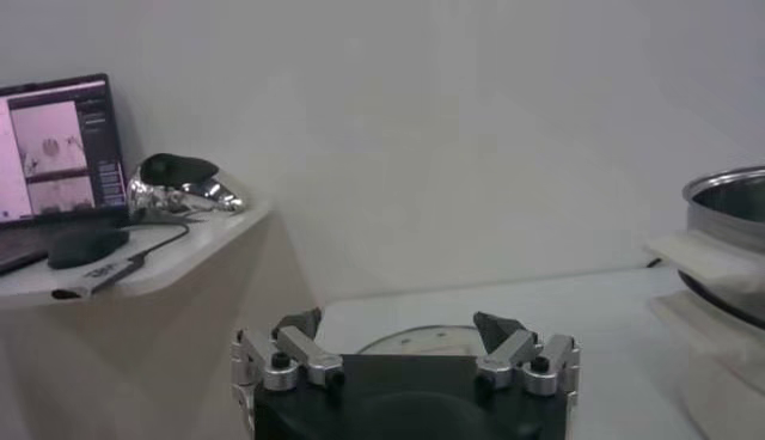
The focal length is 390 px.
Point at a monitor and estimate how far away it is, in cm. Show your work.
Pixel: (62, 173)
Endpoints: (47, 82), (64, 215)
Size in the image = √((64 - 47)² + (215 - 82)²) = 134 px
Actual size ≈ 22.8 cm
Depth = focal length · actual size / size in the image = 390 · 22.8 / 134 = 66.4 cm
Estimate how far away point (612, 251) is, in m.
0.683
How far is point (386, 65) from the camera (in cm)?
63.3
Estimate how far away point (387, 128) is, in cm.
65.8
